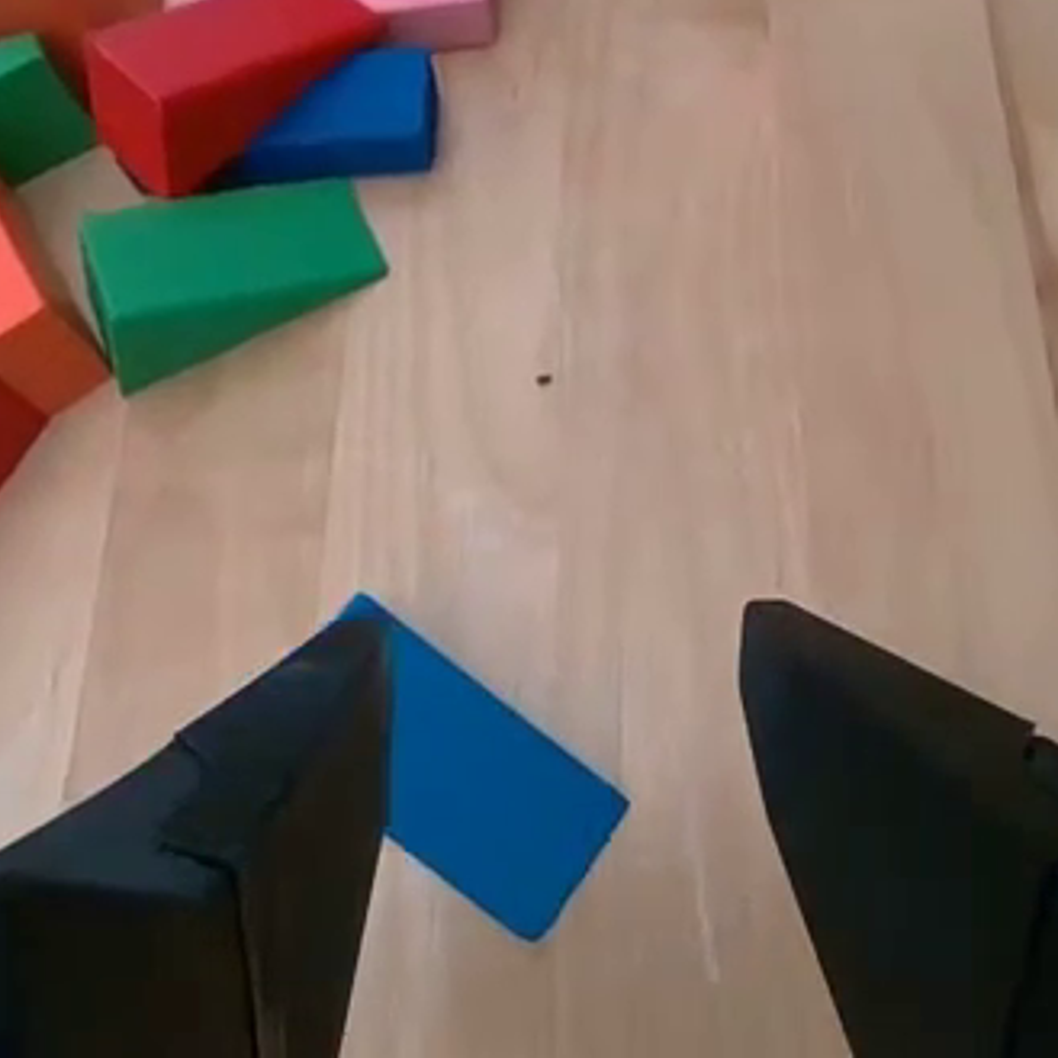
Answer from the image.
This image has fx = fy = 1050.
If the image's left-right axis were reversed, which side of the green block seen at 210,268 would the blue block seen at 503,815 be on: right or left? Left
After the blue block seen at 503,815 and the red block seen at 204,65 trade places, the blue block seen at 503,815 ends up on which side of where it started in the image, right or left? Left
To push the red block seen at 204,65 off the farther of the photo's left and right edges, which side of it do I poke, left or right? Left
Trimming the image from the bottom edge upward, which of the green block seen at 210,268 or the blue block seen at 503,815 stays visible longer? The green block
